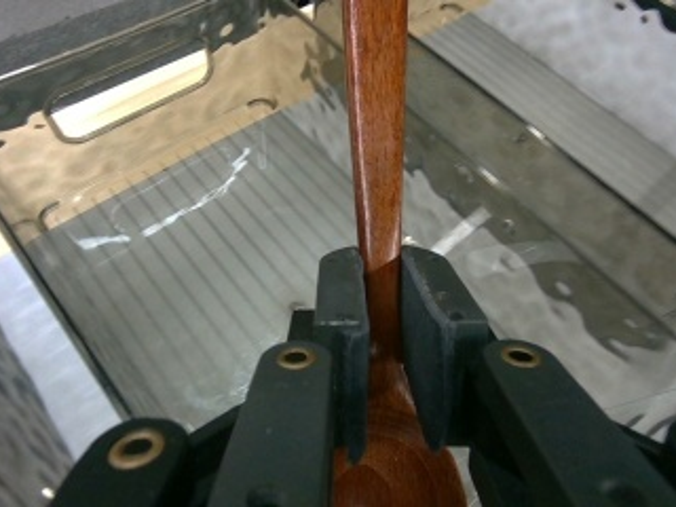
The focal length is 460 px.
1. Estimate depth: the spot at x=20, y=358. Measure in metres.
0.203 m, roughly.
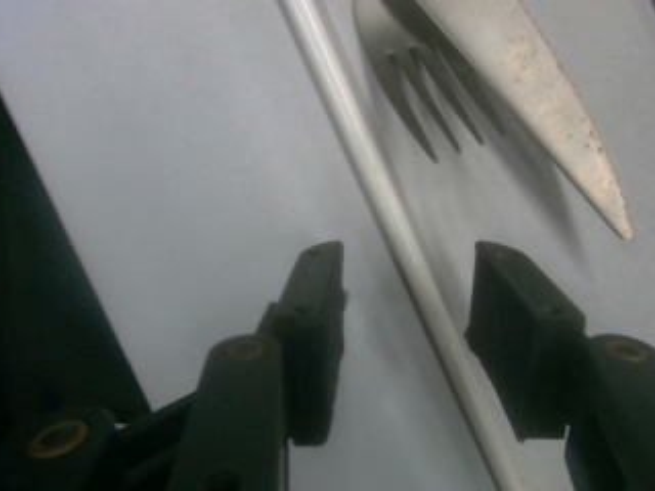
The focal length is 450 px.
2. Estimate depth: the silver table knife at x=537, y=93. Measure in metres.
0.104 m, roughly.
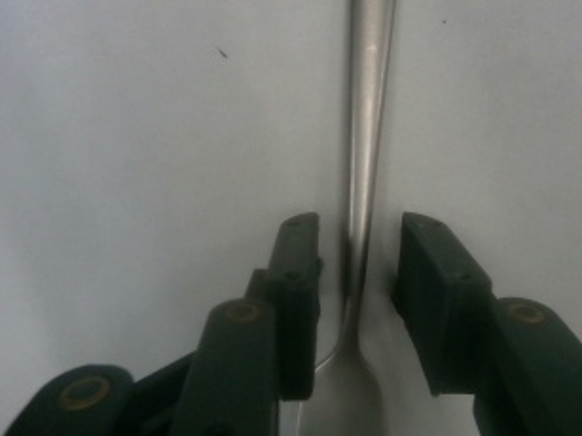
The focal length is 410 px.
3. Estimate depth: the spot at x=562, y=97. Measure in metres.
0.105 m, roughly.
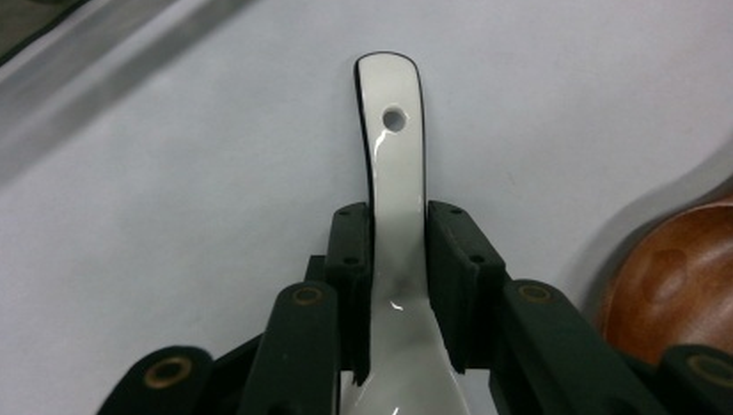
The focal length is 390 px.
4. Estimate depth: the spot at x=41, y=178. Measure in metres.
0.102 m, roughly.
